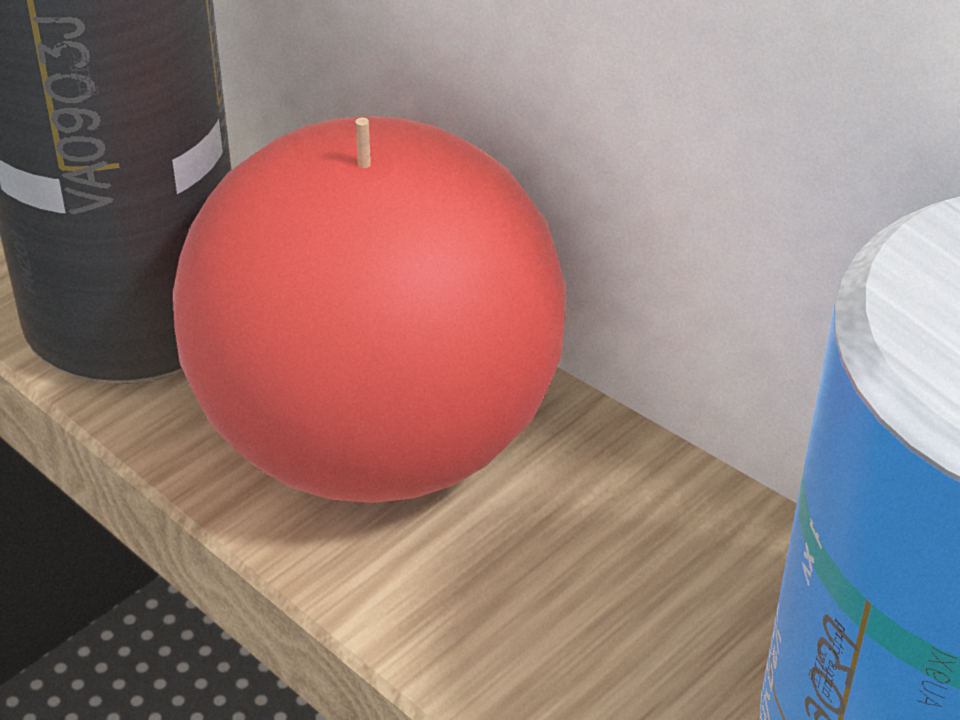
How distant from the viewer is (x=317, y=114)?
429mm

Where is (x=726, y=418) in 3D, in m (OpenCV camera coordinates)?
(0.054, 0.013, 0.389)

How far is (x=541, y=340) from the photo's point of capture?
357mm

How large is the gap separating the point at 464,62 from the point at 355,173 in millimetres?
49

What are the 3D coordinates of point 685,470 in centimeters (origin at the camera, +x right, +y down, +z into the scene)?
(4.5, 2.4, 39.5)

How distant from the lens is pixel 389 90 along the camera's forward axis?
1.332ft

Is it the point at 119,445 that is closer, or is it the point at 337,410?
the point at 337,410

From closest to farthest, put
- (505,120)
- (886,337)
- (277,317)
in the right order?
(886,337) → (277,317) → (505,120)

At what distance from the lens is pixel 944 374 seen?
0.846 ft

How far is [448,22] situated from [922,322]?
0.15 m

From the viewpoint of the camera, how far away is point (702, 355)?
15.07 inches

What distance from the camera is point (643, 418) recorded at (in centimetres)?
40.7

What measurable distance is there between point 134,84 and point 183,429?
0.278 ft

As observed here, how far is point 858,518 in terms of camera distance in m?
0.27

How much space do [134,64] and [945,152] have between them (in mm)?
157

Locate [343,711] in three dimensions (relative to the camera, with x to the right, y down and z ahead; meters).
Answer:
(-0.028, 0.073, 0.371)

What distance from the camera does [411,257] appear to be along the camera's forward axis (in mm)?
339

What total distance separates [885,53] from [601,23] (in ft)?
0.21

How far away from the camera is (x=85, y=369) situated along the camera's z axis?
0.41m

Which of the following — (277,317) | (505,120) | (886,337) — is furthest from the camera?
(505,120)

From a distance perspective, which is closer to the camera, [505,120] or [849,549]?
[849,549]

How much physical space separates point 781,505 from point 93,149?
0.16 m

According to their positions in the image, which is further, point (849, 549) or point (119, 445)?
point (119, 445)
